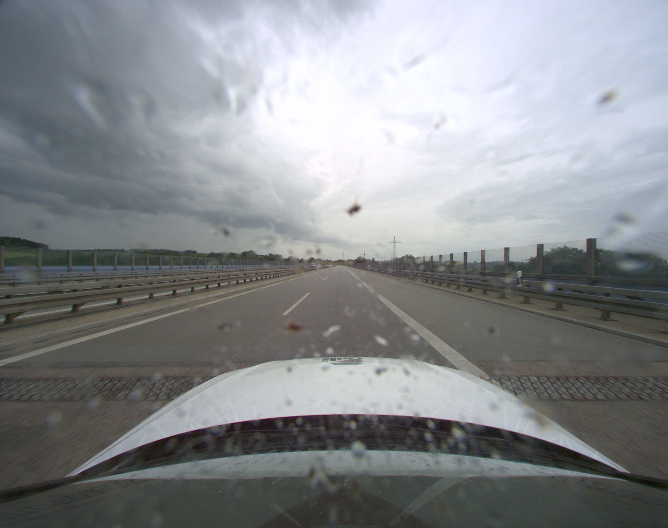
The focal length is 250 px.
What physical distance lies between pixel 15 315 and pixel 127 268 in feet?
81.6

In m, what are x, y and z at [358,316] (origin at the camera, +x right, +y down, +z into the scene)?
(0.56, 1.53, 7.18)

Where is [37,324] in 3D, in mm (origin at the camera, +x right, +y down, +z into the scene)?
(-6838, 1388, 5680)

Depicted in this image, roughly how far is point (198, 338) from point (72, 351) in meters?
2.01

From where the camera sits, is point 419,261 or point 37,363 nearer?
point 37,363

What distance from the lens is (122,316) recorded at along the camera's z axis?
280 inches

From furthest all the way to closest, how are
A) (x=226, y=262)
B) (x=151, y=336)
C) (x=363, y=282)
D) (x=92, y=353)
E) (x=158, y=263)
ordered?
1. (x=226, y=262)
2. (x=158, y=263)
3. (x=363, y=282)
4. (x=151, y=336)
5. (x=92, y=353)

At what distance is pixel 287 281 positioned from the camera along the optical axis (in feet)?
77.1

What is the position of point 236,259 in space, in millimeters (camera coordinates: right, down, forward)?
(-21374, -640, 52258)

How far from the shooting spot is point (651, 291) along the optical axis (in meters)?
5.35

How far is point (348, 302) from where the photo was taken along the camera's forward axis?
398 inches

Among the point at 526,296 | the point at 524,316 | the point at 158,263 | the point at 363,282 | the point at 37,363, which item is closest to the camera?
the point at 37,363

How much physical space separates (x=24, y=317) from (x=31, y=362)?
14.1 feet

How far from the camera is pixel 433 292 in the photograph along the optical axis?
42.6ft

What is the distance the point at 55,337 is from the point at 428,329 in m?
8.09

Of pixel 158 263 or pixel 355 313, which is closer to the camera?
pixel 355 313

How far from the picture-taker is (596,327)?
573cm

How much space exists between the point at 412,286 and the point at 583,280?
933 centimetres

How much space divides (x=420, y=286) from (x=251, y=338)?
1329cm

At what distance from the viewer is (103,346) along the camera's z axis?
4704mm

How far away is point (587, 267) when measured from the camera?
26.0ft

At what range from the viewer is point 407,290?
46.2ft

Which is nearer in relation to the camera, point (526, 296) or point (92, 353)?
point (92, 353)
